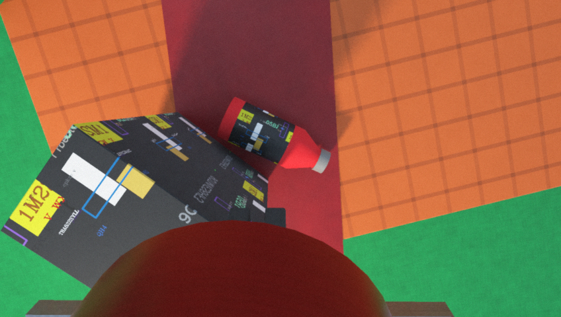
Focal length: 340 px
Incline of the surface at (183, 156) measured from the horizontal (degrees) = 90
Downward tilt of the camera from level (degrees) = 80
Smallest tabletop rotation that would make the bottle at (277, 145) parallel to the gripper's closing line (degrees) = 25
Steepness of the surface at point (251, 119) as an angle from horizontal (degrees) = 28
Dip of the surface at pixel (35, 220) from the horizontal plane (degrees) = 0
